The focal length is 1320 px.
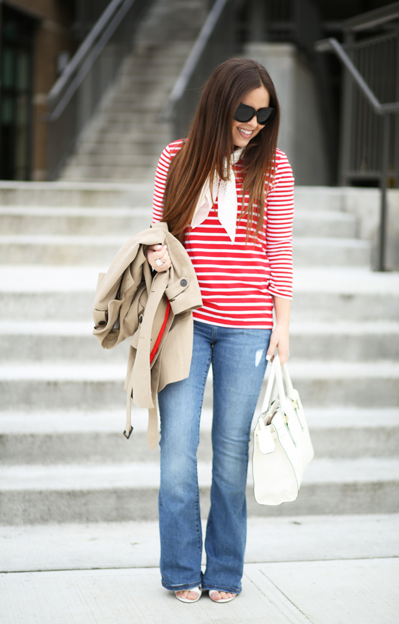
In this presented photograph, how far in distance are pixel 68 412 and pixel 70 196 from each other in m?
4.11

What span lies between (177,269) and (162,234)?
13 cm

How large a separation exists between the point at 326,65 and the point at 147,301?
2216cm

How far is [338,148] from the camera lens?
2681cm

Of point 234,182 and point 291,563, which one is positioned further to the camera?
point 291,563

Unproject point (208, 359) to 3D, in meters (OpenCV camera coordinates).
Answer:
(0.03, 0.16, 4.51)

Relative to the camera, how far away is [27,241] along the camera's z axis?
31.8 feet

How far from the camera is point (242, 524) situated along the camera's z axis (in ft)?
15.5

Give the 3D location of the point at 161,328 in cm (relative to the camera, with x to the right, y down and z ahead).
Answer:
(-13, 5, 437)

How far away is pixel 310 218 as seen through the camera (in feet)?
34.5

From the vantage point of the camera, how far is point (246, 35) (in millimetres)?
20859

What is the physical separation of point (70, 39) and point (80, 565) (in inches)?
699

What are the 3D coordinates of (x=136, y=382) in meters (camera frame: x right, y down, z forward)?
(-0.20, 0.23, 4.29)

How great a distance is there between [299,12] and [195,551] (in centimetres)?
1699

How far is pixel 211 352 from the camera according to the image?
455 cm

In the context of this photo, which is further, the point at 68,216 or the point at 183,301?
the point at 68,216

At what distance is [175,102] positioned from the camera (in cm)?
1296

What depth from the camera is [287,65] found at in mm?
18984

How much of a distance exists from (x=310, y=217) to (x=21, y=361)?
149 inches

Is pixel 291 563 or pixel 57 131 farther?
pixel 57 131

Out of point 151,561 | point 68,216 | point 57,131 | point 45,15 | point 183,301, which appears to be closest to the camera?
point 183,301

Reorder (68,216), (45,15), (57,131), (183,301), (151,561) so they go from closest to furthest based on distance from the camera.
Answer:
(183,301)
(151,561)
(68,216)
(57,131)
(45,15)

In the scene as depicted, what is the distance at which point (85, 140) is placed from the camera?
1716cm
